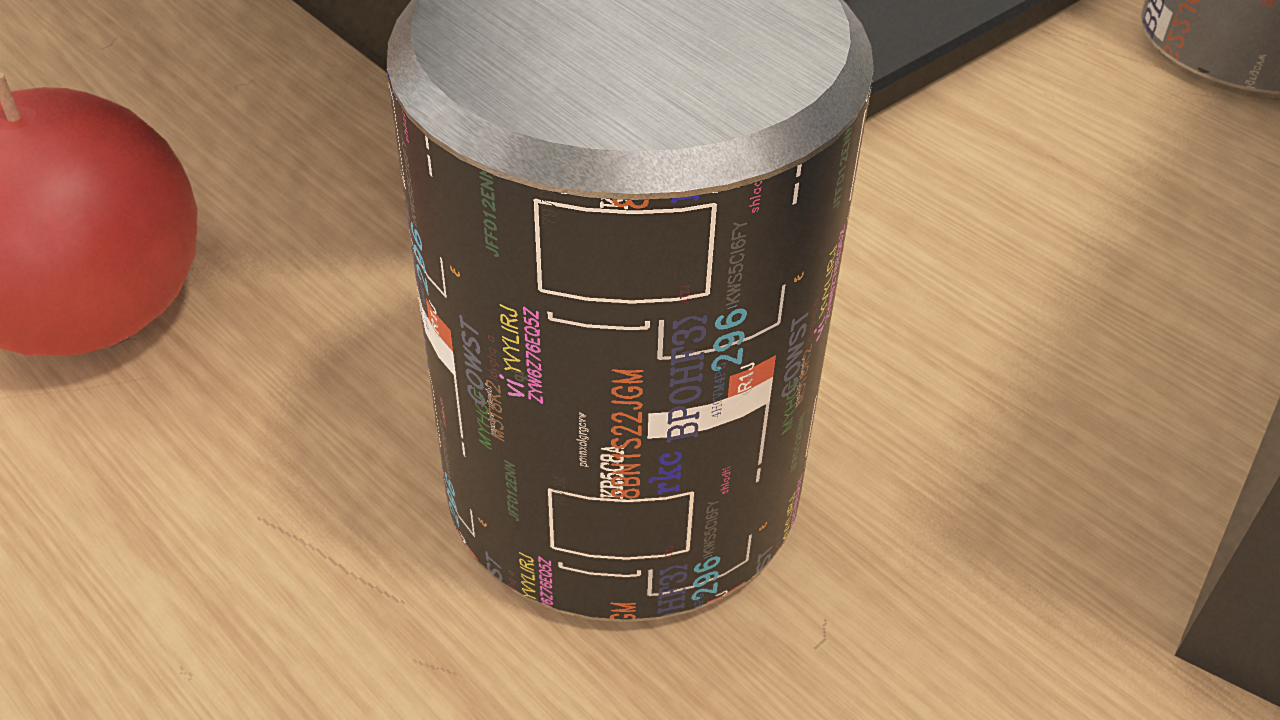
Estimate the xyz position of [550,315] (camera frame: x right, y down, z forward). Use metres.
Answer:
(-0.013, -0.007, 0.189)

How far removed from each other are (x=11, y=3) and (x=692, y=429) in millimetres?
310

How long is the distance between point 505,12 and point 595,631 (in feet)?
0.385

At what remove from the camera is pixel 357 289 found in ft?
1.028

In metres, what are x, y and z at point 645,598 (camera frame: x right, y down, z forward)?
(0.001, 0.044, 0.238)

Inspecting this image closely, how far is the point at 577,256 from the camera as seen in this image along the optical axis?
0.179m

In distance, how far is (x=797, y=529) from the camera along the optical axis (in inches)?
10.42

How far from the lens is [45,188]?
0.847 feet

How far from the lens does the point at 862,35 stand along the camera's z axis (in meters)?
0.197

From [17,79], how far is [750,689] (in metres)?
0.282

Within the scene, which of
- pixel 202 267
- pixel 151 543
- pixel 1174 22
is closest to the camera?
pixel 151 543

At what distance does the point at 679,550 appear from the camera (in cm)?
23.0

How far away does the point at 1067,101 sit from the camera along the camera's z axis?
0.377 metres

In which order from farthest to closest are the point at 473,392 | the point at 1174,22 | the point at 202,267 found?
the point at 1174,22, the point at 202,267, the point at 473,392

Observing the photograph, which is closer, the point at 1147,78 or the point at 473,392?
the point at 473,392

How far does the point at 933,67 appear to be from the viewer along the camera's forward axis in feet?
1.227

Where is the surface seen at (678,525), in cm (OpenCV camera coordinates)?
(0.7, 2.9, 22.4)

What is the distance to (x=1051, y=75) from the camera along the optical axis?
386 millimetres

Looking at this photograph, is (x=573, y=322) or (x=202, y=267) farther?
(x=202, y=267)

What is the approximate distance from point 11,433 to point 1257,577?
250 millimetres

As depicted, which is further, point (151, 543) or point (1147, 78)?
point (1147, 78)

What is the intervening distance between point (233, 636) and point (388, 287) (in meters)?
0.100

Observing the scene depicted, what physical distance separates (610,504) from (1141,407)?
0.458ft
